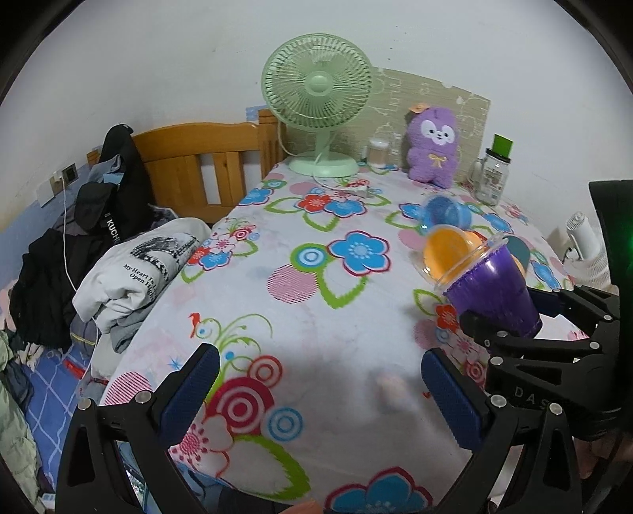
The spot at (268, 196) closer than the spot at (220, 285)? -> no
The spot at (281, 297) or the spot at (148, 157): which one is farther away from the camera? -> spot at (148, 157)
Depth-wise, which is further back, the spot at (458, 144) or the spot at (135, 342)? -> spot at (458, 144)
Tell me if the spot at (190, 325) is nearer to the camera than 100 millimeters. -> no
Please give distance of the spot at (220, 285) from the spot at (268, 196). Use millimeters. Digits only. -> 232
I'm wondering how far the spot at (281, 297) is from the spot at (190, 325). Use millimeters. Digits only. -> 101
